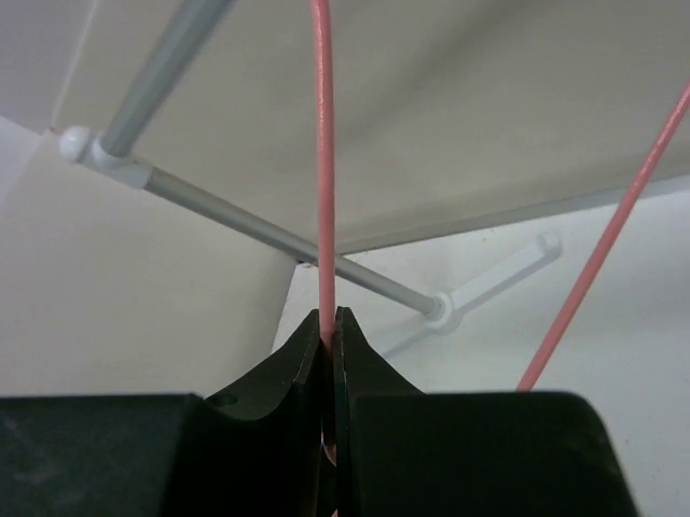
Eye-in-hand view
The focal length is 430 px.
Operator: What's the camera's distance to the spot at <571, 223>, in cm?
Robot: Roughly 53.5 centimeters
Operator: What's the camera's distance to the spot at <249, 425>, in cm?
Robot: Roughly 4.3 centimeters
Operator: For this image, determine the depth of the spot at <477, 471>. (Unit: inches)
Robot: Roughly 1.2 inches
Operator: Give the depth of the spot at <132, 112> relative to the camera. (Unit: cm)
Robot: Roughly 28.1 centimeters
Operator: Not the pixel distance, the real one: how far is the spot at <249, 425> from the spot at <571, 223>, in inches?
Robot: Roughly 22.7 inches
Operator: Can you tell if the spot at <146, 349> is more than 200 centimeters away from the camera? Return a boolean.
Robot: False
